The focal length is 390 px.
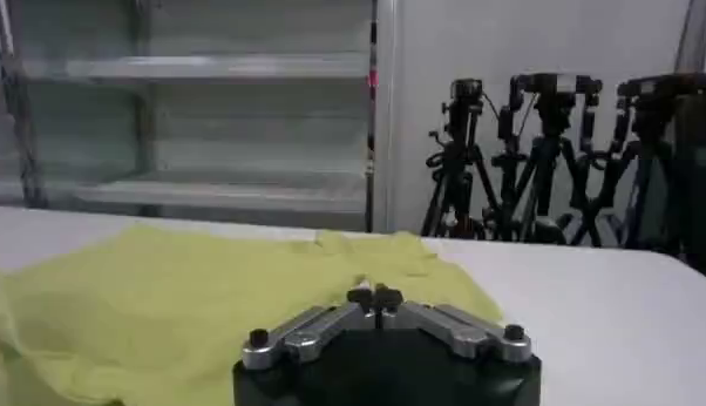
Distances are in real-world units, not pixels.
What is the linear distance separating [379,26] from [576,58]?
0.735 meters

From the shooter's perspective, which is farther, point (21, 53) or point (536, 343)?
point (21, 53)

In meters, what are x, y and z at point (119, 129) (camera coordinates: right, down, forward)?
(-0.830, -0.259, 1.401)

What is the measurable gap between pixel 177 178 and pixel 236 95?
0.363 metres

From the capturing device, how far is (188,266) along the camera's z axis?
1.483 ft

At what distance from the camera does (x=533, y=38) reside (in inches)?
55.49

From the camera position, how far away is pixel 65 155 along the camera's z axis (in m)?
1.183

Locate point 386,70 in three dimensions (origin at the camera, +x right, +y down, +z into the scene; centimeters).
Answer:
(12.1, -47.3, 140.6)

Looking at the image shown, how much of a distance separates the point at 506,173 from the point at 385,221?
19.30 inches

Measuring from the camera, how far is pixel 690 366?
0.895 feet

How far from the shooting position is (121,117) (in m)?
1.413

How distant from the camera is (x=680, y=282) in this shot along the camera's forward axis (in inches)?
16.32

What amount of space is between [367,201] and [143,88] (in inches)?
41.12

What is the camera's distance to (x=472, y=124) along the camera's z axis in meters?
0.977

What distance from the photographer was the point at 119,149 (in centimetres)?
140.3

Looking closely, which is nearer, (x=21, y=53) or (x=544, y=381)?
(x=544, y=381)

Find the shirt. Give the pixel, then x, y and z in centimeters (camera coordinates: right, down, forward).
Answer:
[161, 295], at (-18.8, 9.1, 38.3)

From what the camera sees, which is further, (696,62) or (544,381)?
(696,62)
